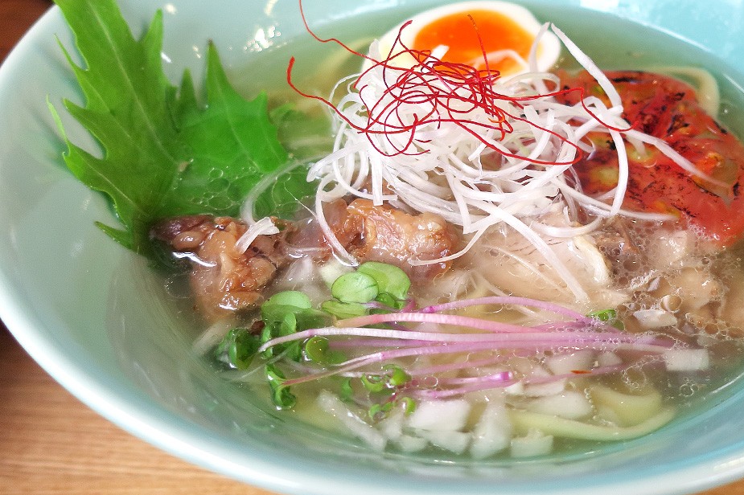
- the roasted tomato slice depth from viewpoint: 24.6 centimetres
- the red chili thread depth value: 24.4 centimetres
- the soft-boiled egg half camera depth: 29.4 centimetres
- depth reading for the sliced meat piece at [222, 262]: 22.7 centimetres
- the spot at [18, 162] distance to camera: 20.8 centimetres
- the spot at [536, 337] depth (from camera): 21.8 centimetres
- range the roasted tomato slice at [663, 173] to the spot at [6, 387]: 15.3 centimetres
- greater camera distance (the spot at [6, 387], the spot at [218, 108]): the spot at [218, 108]
